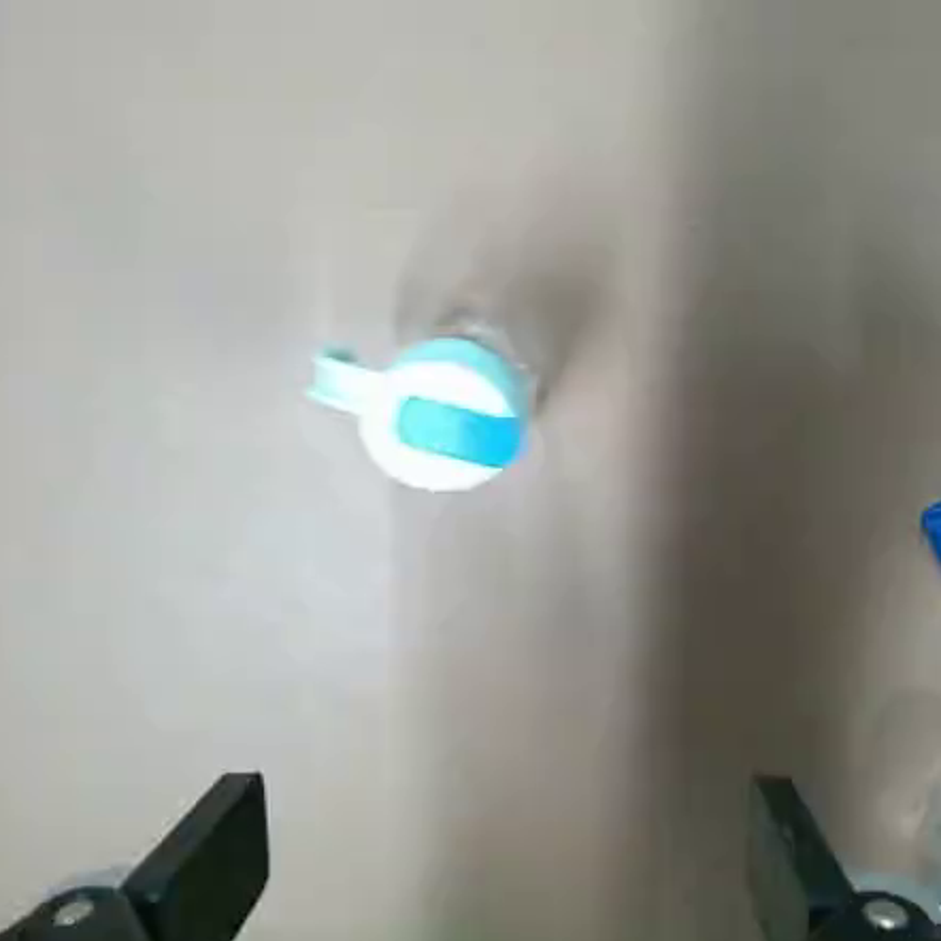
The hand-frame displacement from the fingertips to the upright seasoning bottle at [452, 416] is four centimetres to the left, seven centimetres up and nineteen centimetres forward.
